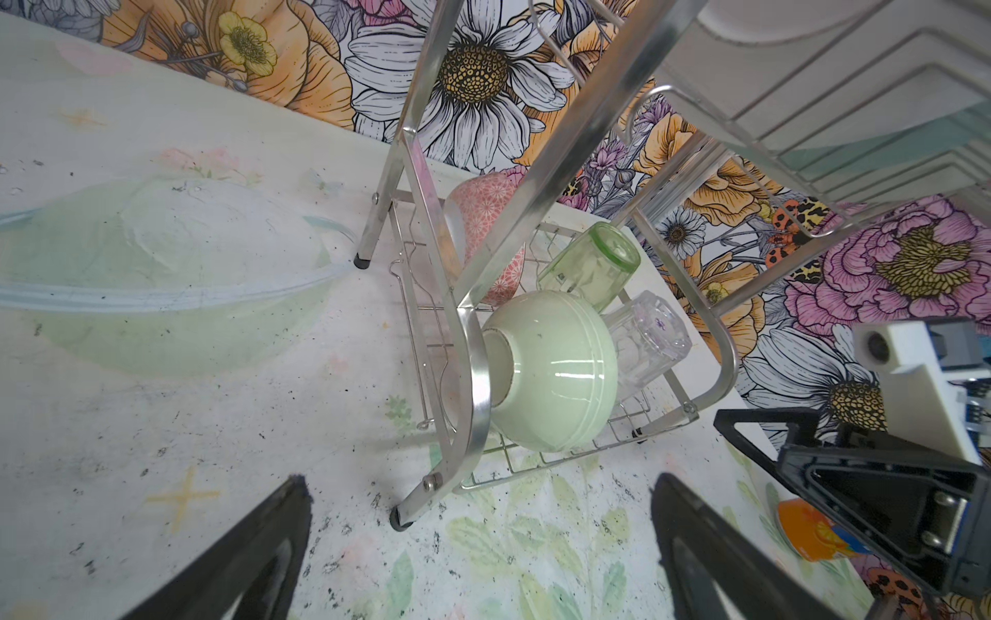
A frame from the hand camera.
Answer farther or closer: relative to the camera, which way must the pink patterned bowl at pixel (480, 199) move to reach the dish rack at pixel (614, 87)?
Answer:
closer
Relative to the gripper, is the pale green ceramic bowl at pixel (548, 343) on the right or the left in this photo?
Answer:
right
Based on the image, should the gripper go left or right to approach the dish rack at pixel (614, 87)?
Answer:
right
